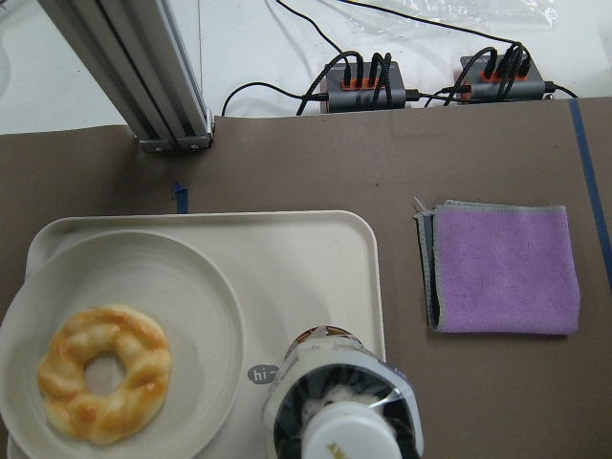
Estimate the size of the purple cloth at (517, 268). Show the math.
True span ≈ 12.4 cm
Edges: (434, 266), (575, 270)
Apparent span = √((575 - 434)² + (270 - 266)²) = 141 px
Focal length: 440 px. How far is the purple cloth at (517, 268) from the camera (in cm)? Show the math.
Distance from the camera = focal length · true span / apparent span = 440 · 12.4 / 141 = 38.7 cm
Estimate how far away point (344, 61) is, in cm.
51.7
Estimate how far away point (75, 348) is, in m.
0.349
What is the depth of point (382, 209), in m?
0.421
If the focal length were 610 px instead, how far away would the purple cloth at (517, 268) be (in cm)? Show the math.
Distance from the camera = focal length · true span / apparent span = 610 · 12.4 / 141 = 53.6 cm
